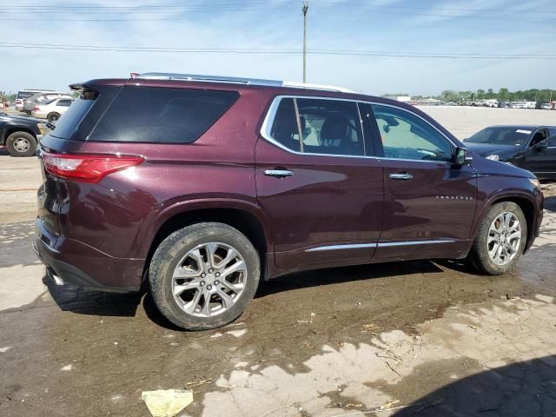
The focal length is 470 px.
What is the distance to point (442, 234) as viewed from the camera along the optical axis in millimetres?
4543

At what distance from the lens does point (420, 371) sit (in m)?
3.14

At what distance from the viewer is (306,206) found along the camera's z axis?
12.3 feet

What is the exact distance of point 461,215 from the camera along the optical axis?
4590mm

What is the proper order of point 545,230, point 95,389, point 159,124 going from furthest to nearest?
point 545,230, point 159,124, point 95,389

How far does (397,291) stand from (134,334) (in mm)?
2452

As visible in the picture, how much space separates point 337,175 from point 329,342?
132 centimetres

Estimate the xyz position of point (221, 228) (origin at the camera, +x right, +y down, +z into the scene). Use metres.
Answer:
(-0.43, 0.15, 3.54)

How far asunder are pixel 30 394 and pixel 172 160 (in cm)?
168

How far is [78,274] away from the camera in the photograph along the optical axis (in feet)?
10.7

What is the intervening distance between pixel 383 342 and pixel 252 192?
1489 millimetres

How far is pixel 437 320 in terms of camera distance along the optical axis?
12.9 ft

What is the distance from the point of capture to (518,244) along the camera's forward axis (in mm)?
5082

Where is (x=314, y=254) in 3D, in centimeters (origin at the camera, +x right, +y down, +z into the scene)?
(30, 39, 393)

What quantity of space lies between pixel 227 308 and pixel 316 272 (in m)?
1.64

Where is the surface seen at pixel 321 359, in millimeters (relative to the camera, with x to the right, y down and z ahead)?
(297, 1040, 3264)

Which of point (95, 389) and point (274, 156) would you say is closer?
point (95, 389)

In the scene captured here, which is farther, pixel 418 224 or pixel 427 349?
pixel 418 224

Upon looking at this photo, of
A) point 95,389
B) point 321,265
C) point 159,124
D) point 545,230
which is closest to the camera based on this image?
point 95,389

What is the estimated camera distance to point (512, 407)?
2.76 m

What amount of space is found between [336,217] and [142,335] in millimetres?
1782

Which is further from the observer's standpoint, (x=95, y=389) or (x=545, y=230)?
(x=545, y=230)

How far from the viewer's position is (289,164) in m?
3.69
